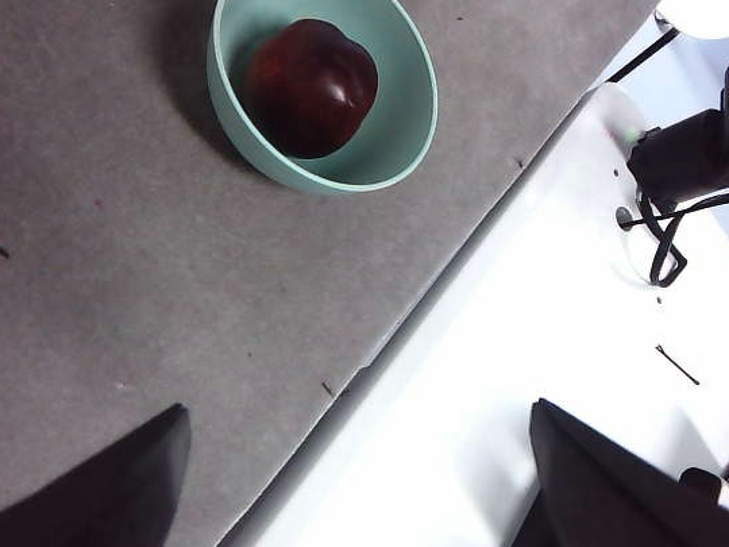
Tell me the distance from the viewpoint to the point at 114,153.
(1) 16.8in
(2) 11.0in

2

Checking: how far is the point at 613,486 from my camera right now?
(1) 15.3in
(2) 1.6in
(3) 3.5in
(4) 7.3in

3

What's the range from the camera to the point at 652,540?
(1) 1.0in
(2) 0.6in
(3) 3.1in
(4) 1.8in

3

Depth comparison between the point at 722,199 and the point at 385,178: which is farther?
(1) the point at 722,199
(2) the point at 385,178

1

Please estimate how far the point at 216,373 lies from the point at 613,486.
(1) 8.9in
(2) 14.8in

1

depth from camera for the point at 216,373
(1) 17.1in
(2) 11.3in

2

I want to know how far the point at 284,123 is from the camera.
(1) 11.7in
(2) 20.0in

1

